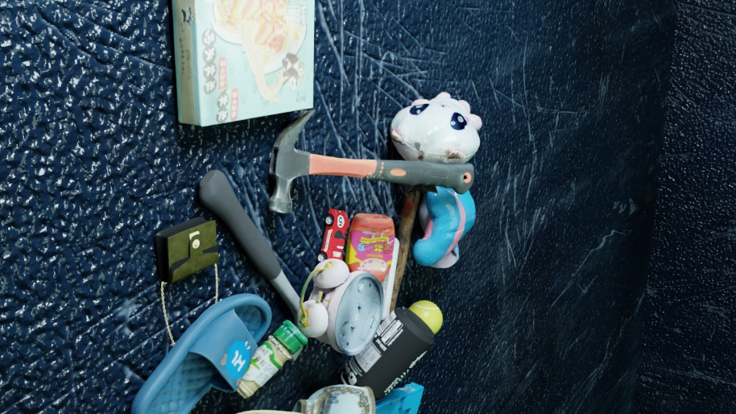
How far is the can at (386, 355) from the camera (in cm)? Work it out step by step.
Edge pixels: (434, 303), (358, 386)
Actual size across the view ≈ 17.5 cm
Apparent size = √((434 - 358)² + (386 - 303)²) = 113 px
Focal length ≈ 740 px
Distance = focal length × actual size / apparent size = 740 × 17.5 / 113 = 114.6 cm
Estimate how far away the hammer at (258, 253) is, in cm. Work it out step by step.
Edge pixels: (204, 175), (298, 318)
Actual size across the view ≈ 21.9 cm
Apparent size = √((298 - 204)² + (318 - 175)²) = 171 px
Distance = focal length × actual size / apparent size = 740 × 21.9 / 171 = 94.8 cm
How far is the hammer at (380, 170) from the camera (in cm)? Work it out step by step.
Edge pixels: (271, 194), (474, 171)
Actual size across the view ≈ 28.1 cm
Apparent size = √((474 - 271)² + (194 - 171)²) = 204 px
Distance = focal length × actual size / apparent size = 740 × 28.1 / 204 = 101.9 cm
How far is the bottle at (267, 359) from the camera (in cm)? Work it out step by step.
Edge pixels: (237, 392), (300, 330)
Actual size across the view ≈ 11.3 cm
Apparent size = √((300 - 237)² + (392 - 330)²) = 88 px
Distance = focal length × actual size / apparent size = 740 × 11.3 / 88 = 95.0 cm
